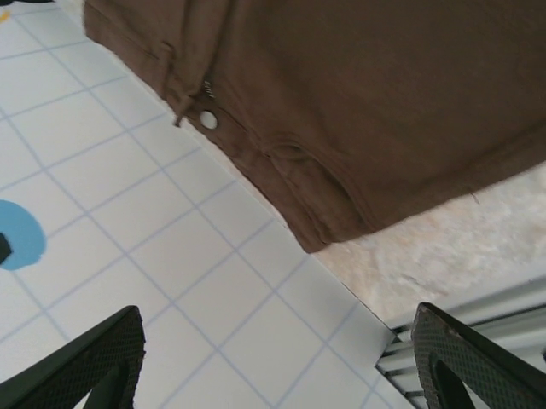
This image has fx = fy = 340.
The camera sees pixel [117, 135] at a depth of 41.7cm.
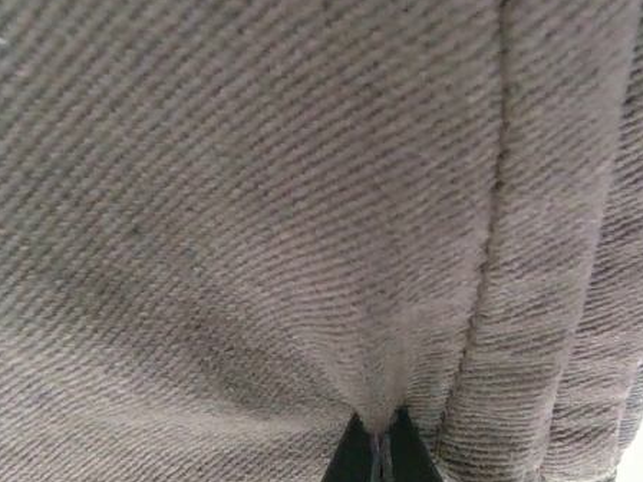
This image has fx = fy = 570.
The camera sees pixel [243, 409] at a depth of 9.0cm.
